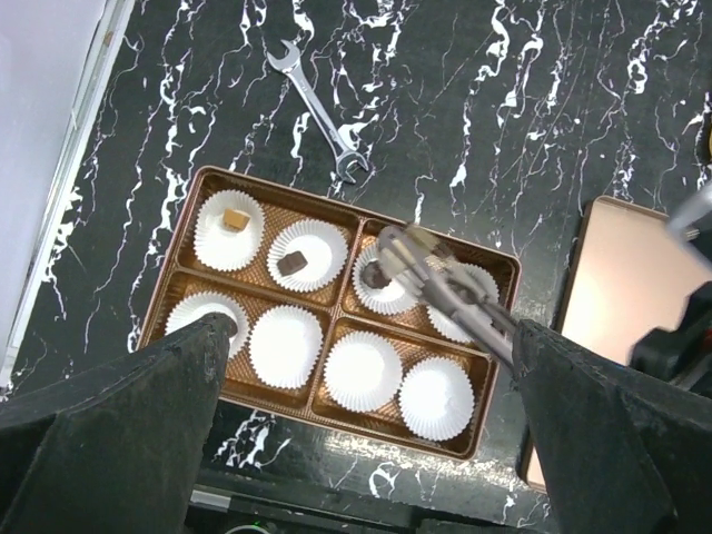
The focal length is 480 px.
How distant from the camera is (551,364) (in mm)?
115

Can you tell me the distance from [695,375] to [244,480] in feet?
1.38

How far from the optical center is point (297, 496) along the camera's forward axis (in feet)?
1.57

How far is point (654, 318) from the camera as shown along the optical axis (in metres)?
0.51

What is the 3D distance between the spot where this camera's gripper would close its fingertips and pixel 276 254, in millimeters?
340

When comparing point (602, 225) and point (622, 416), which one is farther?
point (602, 225)

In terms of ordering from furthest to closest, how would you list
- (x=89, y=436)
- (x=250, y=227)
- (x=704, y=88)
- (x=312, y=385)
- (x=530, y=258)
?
(x=704, y=88) → (x=530, y=258) → (x=250, y=227) → (x=312, y=385) → (x=89, y=436)

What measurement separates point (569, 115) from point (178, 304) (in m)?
0.47

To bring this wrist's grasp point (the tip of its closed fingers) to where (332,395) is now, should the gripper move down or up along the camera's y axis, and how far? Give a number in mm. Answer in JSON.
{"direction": "down", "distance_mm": 102}

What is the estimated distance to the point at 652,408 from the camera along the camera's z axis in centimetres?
7.5

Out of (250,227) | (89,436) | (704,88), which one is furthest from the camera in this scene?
(704,88)

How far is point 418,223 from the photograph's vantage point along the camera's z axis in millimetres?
511

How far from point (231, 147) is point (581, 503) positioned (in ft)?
1.57

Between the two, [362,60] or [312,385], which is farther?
[362,60]

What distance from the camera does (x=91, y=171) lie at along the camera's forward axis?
49.8 cm

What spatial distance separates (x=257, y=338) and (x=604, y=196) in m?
0.40

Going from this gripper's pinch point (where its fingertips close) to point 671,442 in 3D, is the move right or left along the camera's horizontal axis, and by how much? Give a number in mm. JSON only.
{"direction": "right", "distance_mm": 43}

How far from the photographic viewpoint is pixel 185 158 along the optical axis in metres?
0.51

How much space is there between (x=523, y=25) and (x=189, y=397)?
576mm

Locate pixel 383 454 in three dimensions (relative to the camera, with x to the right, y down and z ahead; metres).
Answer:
(0.028, 0.189, 0.482)

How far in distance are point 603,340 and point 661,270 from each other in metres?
0.11

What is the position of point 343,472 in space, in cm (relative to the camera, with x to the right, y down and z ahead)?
(-1.2, 20.5, 47.8)

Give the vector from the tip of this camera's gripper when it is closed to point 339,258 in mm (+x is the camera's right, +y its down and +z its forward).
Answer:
(-19, -27, 327)

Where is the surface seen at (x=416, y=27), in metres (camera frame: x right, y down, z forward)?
(0.069, -0.269, 0.537)

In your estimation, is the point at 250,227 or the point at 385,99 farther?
the point at 385,99

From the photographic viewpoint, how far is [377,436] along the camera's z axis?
1.408 ft

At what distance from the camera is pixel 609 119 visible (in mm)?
538
